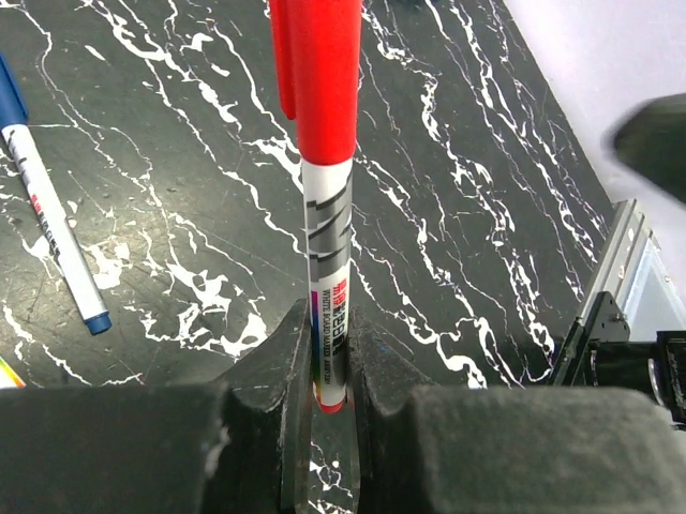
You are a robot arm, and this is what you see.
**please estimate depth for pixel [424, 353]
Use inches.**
From where the picture was taken, pixel [424, 353] is about 12.4 inches away.

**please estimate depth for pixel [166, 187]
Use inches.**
From where the picture was taken, pixel [166, 187] is about 9.0 inches away.

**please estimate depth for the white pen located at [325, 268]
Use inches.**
From where the picture was taken, the white pen located at [325, 268] is about 3.8 inches away.

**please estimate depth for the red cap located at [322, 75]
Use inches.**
From where the picture was taken, the red cap located at [322, 75] is about 2.6 inches away.

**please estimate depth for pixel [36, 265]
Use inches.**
From where the picture was taken, pixel [36, 265] is about 7.4 inches away.

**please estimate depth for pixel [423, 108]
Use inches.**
From where the picture was taken, pixel [423, 108] is about 14.4 inches away.

